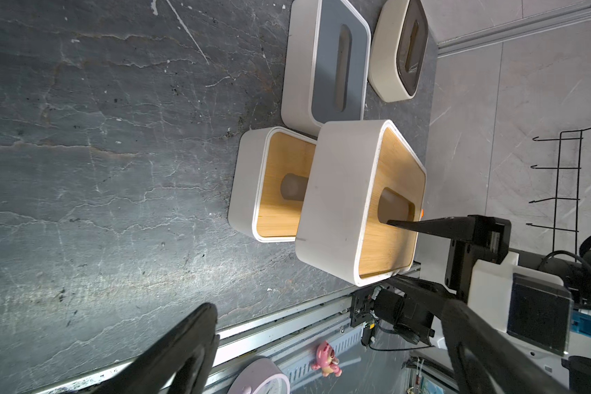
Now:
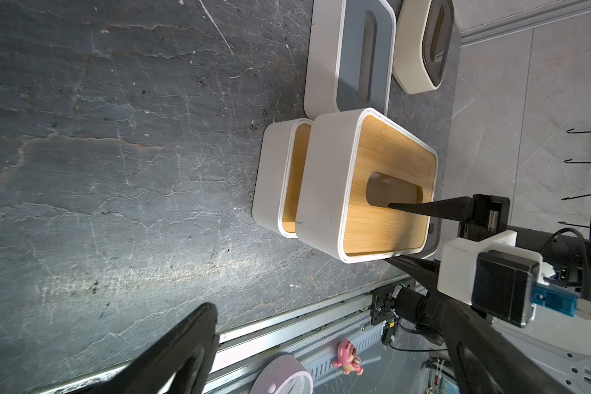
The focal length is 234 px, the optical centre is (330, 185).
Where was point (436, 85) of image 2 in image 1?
[411, 95]
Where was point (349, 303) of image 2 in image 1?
[328, 306]
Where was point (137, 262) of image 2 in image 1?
[107, 269]
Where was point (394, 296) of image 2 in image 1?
[373, 298]
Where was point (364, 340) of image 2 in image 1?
[344, 342]
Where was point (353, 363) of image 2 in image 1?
[332, 364]
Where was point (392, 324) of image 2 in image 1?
[372, 326]
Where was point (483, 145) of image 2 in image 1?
[459, 151]
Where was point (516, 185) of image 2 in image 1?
[488, 189]
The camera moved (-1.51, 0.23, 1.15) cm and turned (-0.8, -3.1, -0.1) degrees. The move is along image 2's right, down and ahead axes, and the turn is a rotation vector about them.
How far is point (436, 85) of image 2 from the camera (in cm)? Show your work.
Match in image 1: (411, 95)
Lens distortion: small, but non-square pixels can throw off triangulation
Estimated depth ≈ 46.9 cm
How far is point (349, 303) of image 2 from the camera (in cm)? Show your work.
Match in image 1: (328, 306)
Lens distortion: small, but non-square pixels can throw off triangulation
Estimated depth ≈ 43.6 cm
